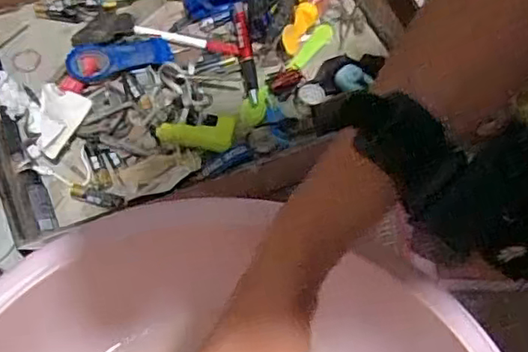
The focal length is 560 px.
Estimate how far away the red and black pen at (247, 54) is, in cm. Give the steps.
Edges: (237, 7), (253, 102)
True size parallel to the image plane: about 10.0 cm
Apparent size = sqrt((253 - 237)^2 + (102 - 7)^2) = 96 px
Depth = focal length * true size / apparent size = 560 * 10.0 / 96 = 58.3 cm
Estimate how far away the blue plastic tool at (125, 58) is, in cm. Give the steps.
Edges: (65, 67), (173, 54)
True size parallel to the image plane: about 11.1 cm
Apparent size = sqrt((173 - 65)^2 + (67 - 54)^2) = 109 px
Depth = focal length * true size / apparent size = 560 * 11.1 / 109 = 57.0 cm
